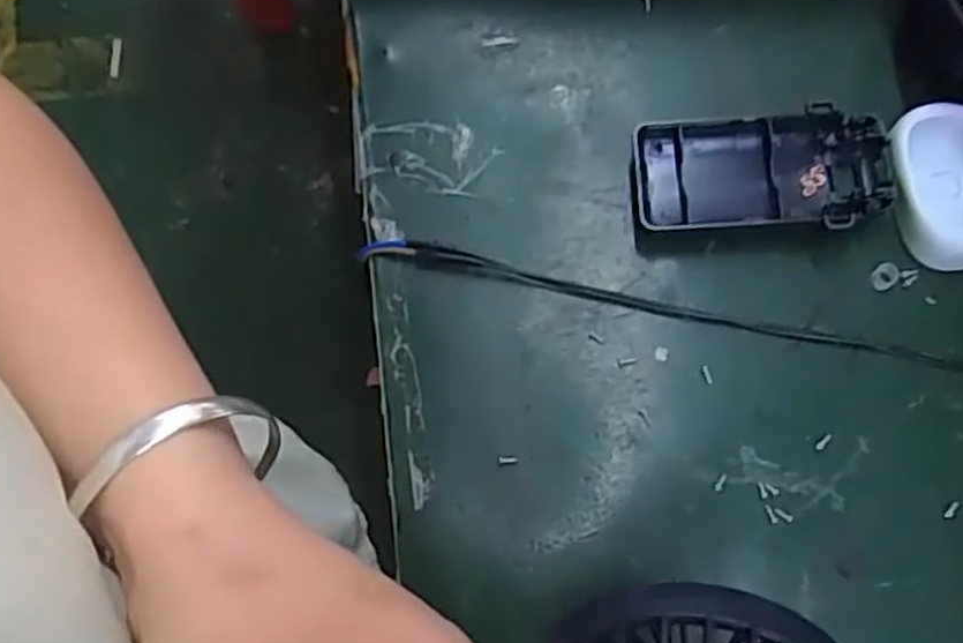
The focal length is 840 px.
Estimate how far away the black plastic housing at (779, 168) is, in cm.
32.3
